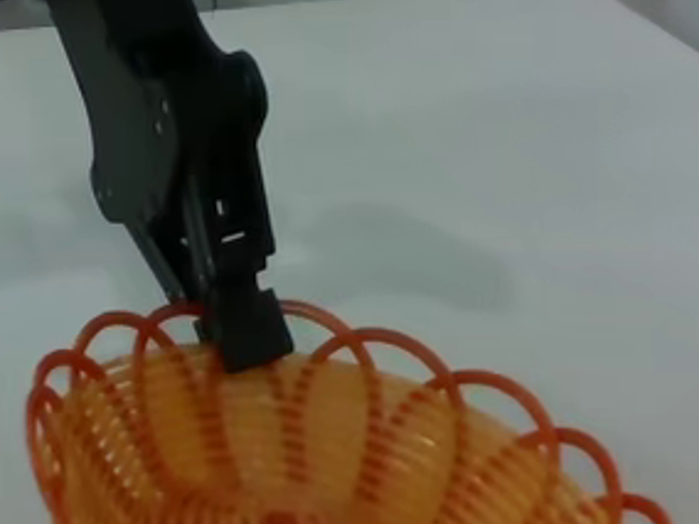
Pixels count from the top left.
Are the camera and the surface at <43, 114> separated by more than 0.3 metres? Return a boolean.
True

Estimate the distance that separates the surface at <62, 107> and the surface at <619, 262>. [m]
0.276 metres

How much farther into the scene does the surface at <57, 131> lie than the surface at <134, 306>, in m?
0.134 metres

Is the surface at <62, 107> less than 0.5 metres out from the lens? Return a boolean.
False

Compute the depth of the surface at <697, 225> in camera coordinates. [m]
0.641 metres

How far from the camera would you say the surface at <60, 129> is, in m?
0.691 metres

